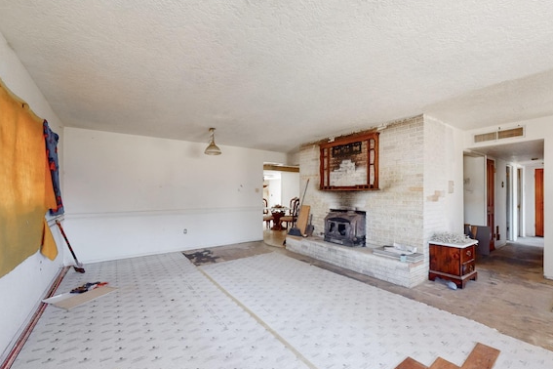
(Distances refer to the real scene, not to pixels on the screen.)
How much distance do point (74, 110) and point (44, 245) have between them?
2.10m

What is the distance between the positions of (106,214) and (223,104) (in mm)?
3552

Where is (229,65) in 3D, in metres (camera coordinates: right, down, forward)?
(-0.46, -1.16, 2.46)

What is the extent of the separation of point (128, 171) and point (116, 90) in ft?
8.69

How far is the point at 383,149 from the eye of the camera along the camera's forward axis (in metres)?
4.44

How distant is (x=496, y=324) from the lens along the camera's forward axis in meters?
2.42

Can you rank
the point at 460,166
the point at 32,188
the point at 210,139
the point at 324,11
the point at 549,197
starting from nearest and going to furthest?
the point at 324,11 → the point at 32,188 → the point at 549,197 → the point at 460,166 → the point at 210,139

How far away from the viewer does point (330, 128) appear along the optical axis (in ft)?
15.5

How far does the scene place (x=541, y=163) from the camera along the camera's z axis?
6.83 metres

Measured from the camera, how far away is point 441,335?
87.7 inches

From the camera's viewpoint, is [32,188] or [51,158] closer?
[32,188]

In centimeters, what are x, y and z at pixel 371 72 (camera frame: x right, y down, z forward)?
(98, -114, 255)

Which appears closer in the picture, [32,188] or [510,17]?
[510,17]

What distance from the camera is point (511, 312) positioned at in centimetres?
267

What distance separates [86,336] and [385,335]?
283cm

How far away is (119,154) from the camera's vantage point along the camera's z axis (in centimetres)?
518

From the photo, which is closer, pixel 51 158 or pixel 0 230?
pixel 0 230

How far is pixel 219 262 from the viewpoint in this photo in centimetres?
477

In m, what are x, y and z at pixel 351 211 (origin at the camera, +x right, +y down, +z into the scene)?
(1.55, 0.56, 4.98)

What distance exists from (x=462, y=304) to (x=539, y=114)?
3.22 metres

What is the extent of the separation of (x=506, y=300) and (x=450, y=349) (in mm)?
1726

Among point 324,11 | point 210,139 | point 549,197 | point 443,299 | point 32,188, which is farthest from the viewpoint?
point 210,139

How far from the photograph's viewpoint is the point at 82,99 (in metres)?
3.37
